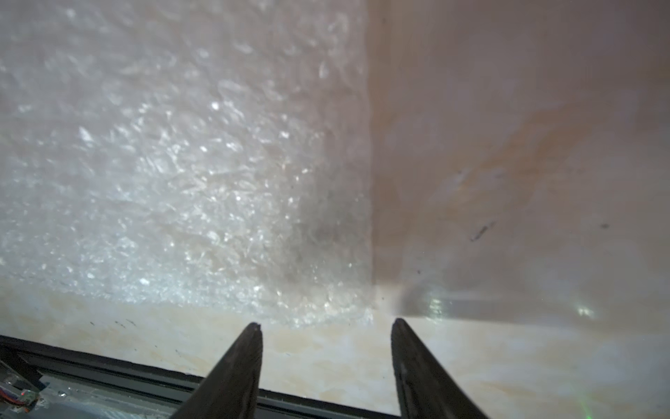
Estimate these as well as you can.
Determine the lateral and vertical displacement of the end effector required to align it with the bubble wrap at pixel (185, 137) in the end effector's frame. I need it in millimetres. Tell me briefly.
About 50 mm left and 70 mm up.
Along the viewing direction, how far away is the bubble wrap? I need it in millimetres. Tell me briefly.
Depth: 81 mm.
